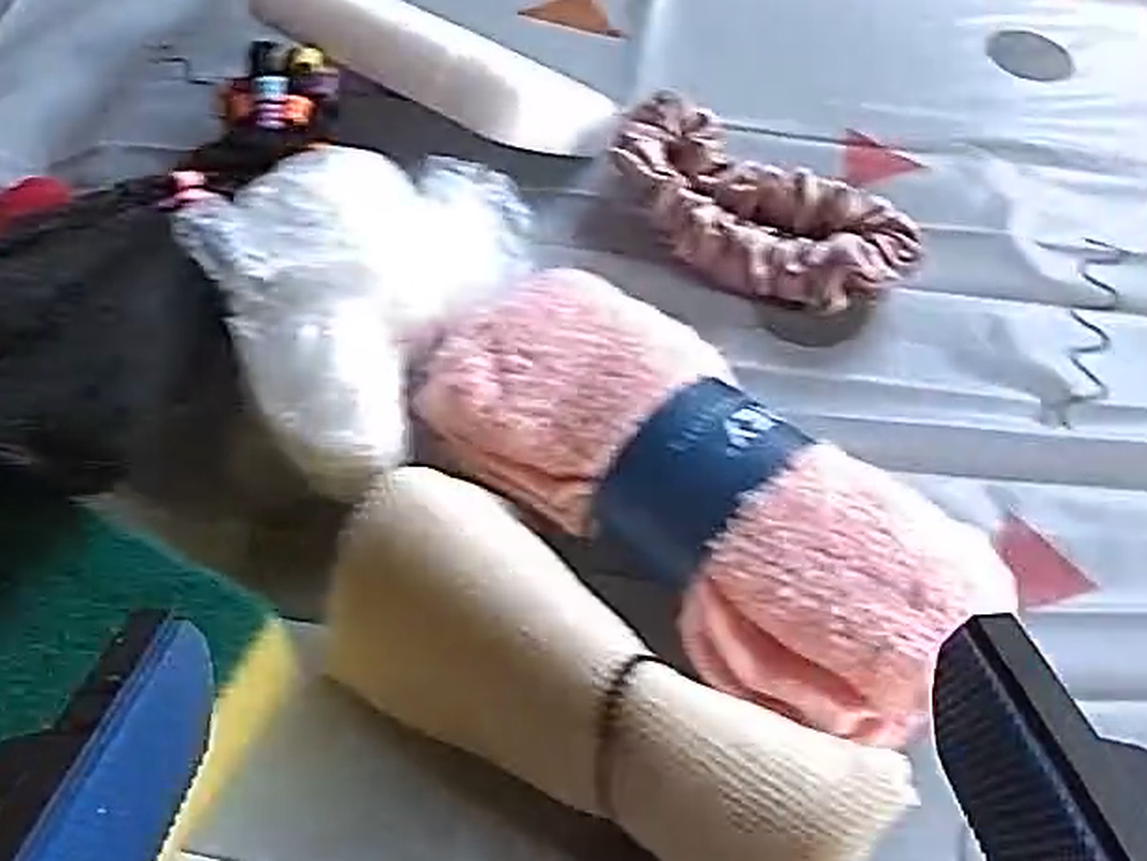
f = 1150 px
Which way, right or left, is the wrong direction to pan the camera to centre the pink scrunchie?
left
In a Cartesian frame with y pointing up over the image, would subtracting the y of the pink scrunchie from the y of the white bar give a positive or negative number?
positive
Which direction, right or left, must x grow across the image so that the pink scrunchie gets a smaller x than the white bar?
left
